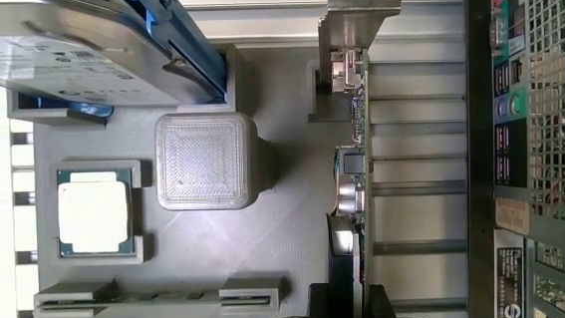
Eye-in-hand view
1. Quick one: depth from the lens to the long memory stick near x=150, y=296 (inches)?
Depth: 9.7 in.
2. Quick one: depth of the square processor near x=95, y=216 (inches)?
Depth: 9.4 in.
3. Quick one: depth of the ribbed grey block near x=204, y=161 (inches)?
Depth: 4.5 in.
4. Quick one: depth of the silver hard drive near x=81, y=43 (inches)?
Depth: 5.4 in.
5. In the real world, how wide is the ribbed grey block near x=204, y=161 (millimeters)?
It measures about 30 mm.
